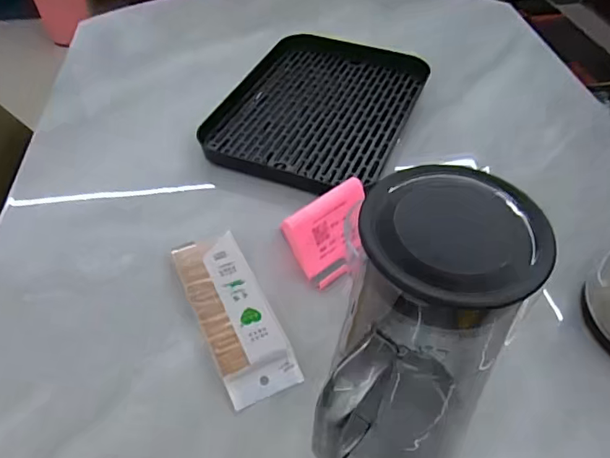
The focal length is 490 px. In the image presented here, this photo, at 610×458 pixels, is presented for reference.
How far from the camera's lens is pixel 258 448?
391 mm

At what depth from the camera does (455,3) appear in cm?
93.3

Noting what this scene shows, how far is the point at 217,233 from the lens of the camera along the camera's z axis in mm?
522

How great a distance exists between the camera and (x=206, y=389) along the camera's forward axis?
0.418m

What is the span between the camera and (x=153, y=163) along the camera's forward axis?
604 mm

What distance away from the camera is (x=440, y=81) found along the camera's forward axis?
0.744 metres

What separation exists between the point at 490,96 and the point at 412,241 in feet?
1.969

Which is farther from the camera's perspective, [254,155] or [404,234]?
[254,155]

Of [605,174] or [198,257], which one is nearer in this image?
[198,257]

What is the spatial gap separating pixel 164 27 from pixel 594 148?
0.716 m

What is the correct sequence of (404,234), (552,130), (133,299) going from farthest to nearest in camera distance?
(552,130) → (133,299) → (404,234)

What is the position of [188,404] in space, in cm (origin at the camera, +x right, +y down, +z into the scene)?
(-9.7, 14.6, 41.1)

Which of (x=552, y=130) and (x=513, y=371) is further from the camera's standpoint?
(x=552, y=130)

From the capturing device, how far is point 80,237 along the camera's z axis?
0.529m

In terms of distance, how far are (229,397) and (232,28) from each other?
71.1cm

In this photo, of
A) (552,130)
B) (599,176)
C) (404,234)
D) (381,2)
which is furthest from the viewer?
(381,2)

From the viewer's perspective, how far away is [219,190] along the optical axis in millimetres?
576

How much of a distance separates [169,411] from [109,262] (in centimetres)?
17.9

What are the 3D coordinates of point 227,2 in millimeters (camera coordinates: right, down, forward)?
(-152, -448, 975)

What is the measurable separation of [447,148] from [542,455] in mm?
390

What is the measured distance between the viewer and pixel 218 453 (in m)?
0.389

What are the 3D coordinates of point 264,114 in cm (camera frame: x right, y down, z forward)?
(-5.5, -15.4, 66.5)

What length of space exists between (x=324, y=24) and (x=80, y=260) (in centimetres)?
63.0
